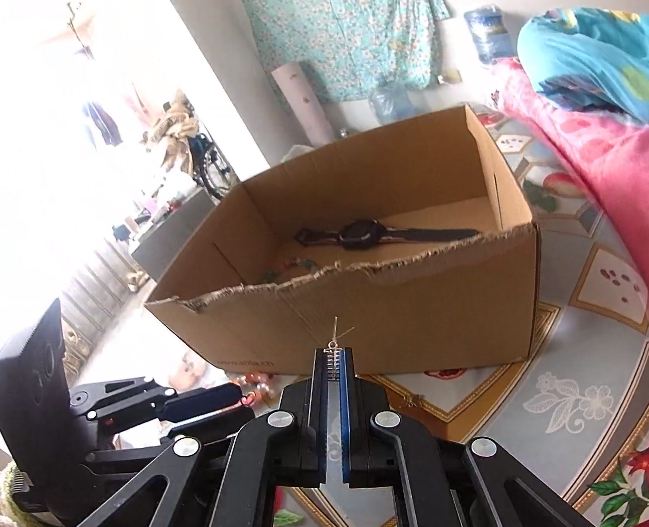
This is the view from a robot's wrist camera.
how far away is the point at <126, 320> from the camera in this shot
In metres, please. 1.79 metres
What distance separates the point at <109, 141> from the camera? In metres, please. 1.72 metres
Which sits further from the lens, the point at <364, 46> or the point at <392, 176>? the point at <364, 46>
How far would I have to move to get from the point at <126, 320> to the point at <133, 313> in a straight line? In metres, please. 0.08 metres
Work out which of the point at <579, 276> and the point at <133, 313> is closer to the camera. the point at <579, 276>
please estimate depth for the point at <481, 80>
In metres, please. 1.59 metres
